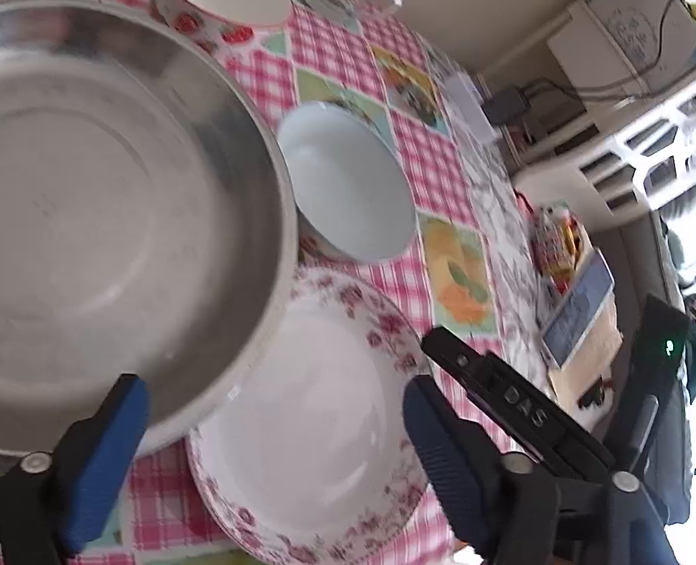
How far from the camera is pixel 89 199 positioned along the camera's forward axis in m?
0.164

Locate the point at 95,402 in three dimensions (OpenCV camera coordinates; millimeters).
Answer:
(-100, 50, 138)

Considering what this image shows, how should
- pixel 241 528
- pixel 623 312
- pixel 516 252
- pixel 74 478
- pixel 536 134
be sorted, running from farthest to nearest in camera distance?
pixel 536 134 > pixel 623 312 > pixel 516 252 > pixel 241 528 > pixel 74 478

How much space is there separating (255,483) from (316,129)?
0.225 metres

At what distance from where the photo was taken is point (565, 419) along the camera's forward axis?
148 millimetres

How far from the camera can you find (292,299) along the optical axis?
0.244 m

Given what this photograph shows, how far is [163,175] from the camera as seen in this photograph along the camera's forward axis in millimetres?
194

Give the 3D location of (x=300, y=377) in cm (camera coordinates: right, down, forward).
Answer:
(-2.7, 5.7, 24.1)

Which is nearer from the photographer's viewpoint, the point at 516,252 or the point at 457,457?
the point at 457,457

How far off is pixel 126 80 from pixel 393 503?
0.309 m

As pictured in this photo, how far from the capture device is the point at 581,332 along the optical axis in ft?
1.646

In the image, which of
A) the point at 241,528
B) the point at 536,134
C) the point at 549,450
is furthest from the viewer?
the point at 536,134

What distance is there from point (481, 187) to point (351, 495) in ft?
1.358

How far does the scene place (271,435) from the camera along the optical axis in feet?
0.714

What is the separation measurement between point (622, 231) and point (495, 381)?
84.2 cm

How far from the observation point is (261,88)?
304 mm

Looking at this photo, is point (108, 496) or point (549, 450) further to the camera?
point (549, 450)

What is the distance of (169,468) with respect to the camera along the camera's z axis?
0.583ft

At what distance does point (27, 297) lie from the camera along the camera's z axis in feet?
0.430

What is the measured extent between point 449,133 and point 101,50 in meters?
0.432

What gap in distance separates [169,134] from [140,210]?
54 millimetres

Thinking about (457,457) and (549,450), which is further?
(549,450)

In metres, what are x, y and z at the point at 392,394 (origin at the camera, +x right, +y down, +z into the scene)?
(0.033, 0.078, 0.284)
